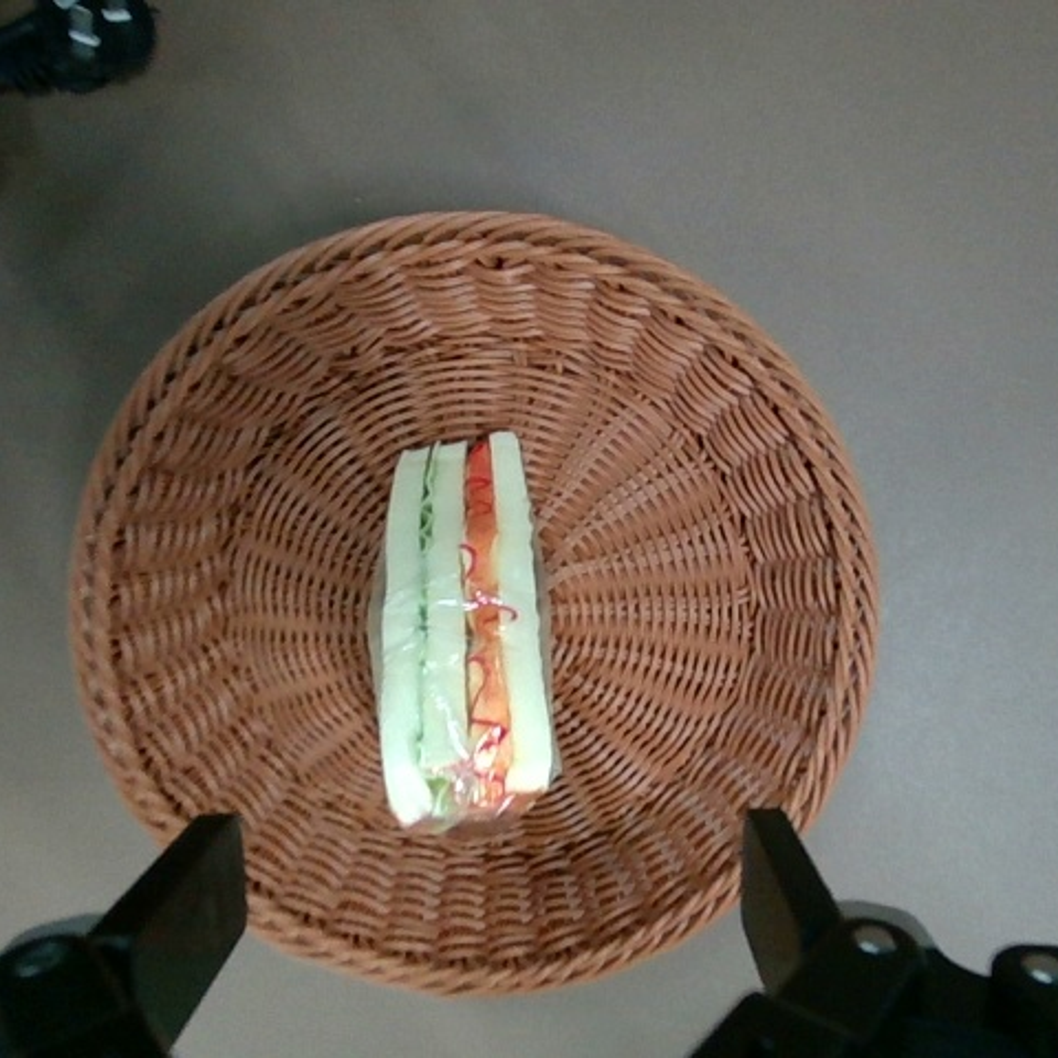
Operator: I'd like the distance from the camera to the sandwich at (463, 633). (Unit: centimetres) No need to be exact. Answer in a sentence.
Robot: Measured from the camera, the sandwich at (463, 633) is 28 cm away.
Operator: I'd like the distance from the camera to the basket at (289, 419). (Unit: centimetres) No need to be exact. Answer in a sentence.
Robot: Measured from the camera, the basket at (289, 419) is 34 cm away.
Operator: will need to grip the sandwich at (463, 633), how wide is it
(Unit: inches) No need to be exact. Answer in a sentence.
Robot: For the sandwich at (463, 633), the width is 2 in.
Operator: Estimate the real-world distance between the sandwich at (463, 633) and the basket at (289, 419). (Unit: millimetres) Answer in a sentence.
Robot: A string stretched from the sandwich at (463, 633) to the basket at (289, 419) would measure 130 mm.
